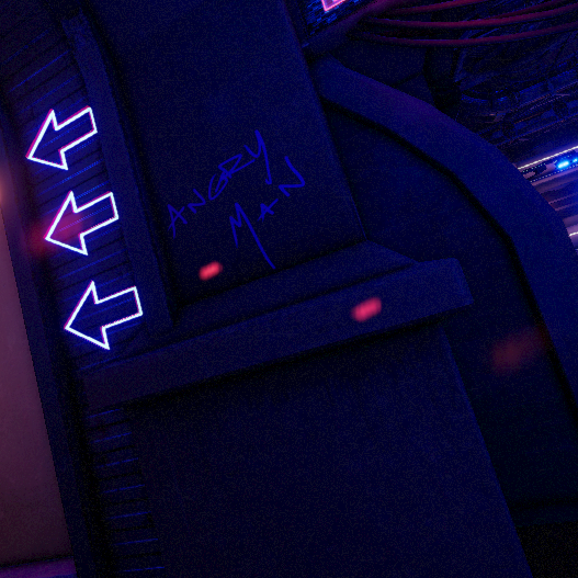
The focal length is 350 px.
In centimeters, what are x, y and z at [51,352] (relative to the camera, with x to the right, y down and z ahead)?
(-349, 93, 502)

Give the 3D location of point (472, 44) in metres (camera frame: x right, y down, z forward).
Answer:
(2.85, -3.82, 5.56)

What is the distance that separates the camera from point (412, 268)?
3.35 meters

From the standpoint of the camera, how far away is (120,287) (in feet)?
16.3

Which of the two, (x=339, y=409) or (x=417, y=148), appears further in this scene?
(x=417, y=148)

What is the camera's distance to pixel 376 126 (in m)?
6.31

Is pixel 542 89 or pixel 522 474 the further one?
pixel 542 89

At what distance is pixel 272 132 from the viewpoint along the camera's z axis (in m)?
4.42

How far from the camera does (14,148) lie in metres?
5.50

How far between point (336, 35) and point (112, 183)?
4.58 metres

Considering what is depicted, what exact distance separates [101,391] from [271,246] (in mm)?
2734

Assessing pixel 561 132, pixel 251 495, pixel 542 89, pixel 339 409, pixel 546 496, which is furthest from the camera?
pixel 561 132

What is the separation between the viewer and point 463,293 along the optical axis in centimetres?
312

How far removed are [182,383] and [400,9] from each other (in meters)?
6.73

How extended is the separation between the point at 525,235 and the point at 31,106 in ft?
26.5

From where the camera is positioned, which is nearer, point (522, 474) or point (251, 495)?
point (251, 495)

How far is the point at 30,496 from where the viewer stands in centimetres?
599

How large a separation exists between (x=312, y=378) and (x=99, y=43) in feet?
17.9

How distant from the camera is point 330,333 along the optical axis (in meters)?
3.44

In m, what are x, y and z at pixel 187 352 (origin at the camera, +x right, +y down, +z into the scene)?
(-1.15, 0.71, 3.89)

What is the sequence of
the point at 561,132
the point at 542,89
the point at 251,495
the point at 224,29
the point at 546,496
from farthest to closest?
the point at 561,132 → the point at 542,89 → the point at 546,496 → the point at 224,29 → the point at 251,495

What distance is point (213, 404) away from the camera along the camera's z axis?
4.09 metres

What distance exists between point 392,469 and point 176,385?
243 centimetres
